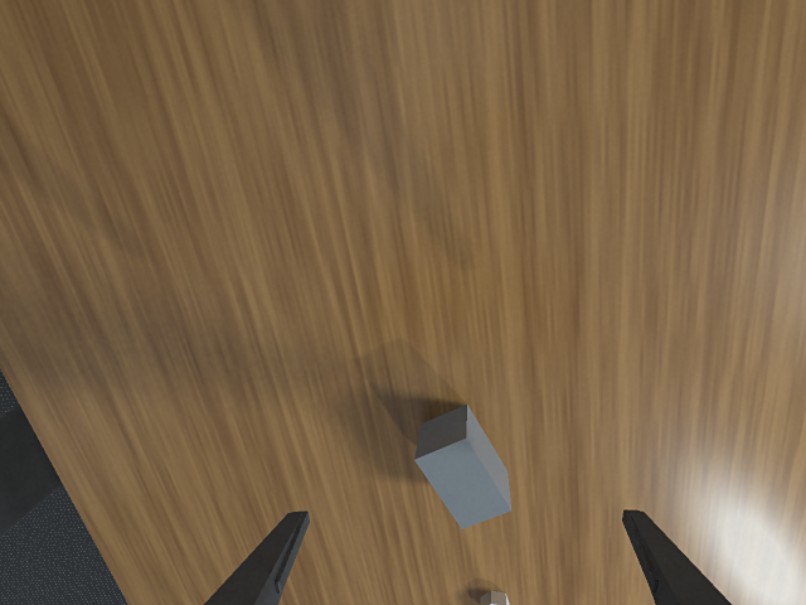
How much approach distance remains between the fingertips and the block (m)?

Looks like 0.026 metres.

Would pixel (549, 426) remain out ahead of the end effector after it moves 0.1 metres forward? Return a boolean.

False

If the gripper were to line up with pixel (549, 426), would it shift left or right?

The answer is right.

